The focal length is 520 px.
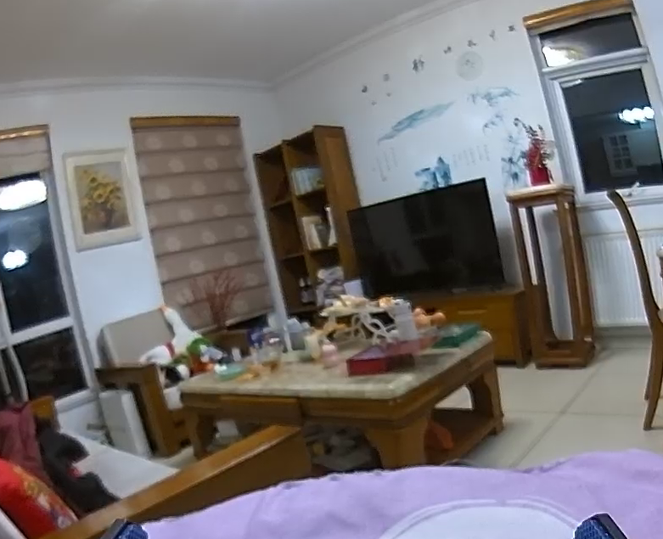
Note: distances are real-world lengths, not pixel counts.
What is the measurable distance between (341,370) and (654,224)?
2331 mm

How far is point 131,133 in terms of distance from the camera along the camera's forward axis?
3.784 m

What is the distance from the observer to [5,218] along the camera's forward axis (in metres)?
3.054

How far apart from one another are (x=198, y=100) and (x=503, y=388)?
3344mm

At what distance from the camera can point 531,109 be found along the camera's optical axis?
335.7cm

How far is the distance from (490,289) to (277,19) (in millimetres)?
2462

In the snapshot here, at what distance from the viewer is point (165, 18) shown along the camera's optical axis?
313.1 centimetres

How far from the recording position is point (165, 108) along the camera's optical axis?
13.261ft

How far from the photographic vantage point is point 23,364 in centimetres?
298.2

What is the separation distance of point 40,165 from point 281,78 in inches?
93.02

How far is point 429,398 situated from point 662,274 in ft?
3.106

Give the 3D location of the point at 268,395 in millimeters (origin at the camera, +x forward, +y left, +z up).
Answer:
(1999, 247, -487)

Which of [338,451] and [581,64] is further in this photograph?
[581,64]

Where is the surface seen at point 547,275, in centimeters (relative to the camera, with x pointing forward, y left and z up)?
(322.6, -139.0, 0.3)

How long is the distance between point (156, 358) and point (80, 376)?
70.2 centimetres

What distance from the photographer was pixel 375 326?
2281 millimetres

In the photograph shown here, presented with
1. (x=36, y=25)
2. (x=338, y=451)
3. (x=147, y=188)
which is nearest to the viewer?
(x=338, y=451)

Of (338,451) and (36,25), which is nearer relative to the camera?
(338,451)

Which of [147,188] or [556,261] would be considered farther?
[147,188]

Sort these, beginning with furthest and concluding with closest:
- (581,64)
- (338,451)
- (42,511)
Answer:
1. (581,64)
2. (338,451)
3. (42,511)

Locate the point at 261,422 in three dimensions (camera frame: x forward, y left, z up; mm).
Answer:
(2067, 292, -615)

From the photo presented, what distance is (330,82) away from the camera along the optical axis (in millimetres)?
4419

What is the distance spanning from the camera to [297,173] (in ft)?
14.253
